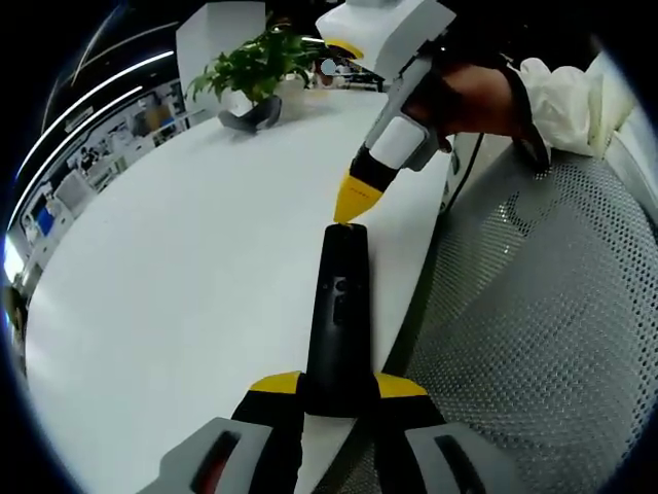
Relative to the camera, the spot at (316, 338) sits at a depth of 12 centimeters.
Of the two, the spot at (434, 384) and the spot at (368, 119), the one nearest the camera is the spot at (434, 384).
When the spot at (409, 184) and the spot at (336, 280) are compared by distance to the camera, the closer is the spot at (336, 280).
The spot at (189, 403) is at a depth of 10 centimeters.
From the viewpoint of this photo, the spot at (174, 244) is 20 centimeters away.
